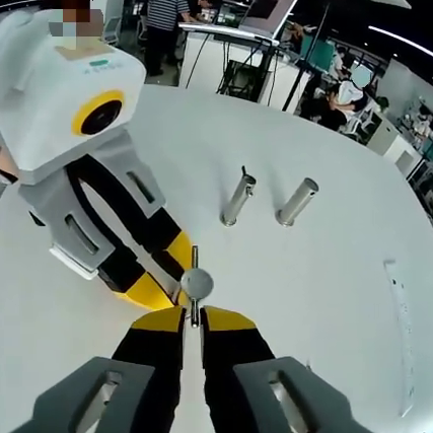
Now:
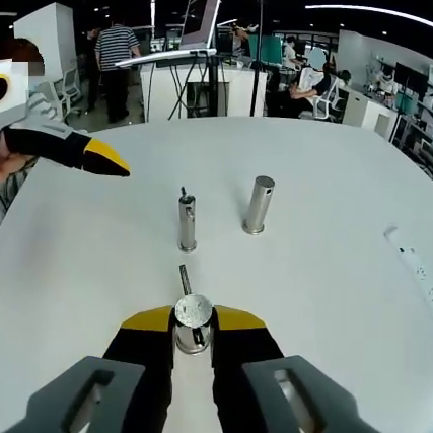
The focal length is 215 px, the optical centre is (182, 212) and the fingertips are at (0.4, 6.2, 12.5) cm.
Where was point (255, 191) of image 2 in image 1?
[300, 189]
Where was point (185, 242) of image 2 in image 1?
[227, 216]
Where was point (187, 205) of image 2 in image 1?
[248, 184]
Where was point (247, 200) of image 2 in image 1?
[288, 193]
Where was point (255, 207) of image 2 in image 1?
[294, 202]
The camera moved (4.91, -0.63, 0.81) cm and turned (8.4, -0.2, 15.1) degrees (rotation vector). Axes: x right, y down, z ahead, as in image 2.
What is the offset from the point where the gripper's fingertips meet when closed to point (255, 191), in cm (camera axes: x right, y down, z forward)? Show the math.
Same point in image 1: (300, 189)
Lens distortion: too large to triangulate
Depth ~ 19.7 cm
Right of the camera ~ 7.1 cm
Down from the camera ~ -2.0 cm
From the fingertips = (right, down, depth) - fingertips = (7.1, -2.0, 19.7) - (0.4, 6.2, 12.5) = (6.7, -8.2, 7.2) cm
If I closed now, would that point be between the fingertips? no
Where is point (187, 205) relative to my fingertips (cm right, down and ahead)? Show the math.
Same point in image 1: (248, 184)
Lens distortion: small
With the camera's turn undone = (248, 184) rotated by (-8.4, 0.2, -15.1) degrees = (243, 199)
Parallax in x = 243 - 187 = 56 px
Pixels from centre = 243 - 182 = 61 px
Depth = (focal length * move right - pixels from centre * move ahead) / parallax = (215 * 4.91 - 61 * 0.81) / 56 = (1055.65 - 49.41) / 56 = 1006.24 / 56 = 18.0 cm
Right of the camera = (x - centre x) * depth / focal length = (187 - 182) * 18.0 / 215 = 0.4 cm
Down from the camera = (y - centre y) * depth / focal length = (205 - 212) * 18.0 / 215 = -0.6 cm
From the fingertips = (right, down, depth) - fingertips = (0.4, -0.6, 18.0) - (0.4, 6.2, 12.5) = (0.0, -6.8, 5.5) cm
If I closed now, would that point be between the fingertips? no
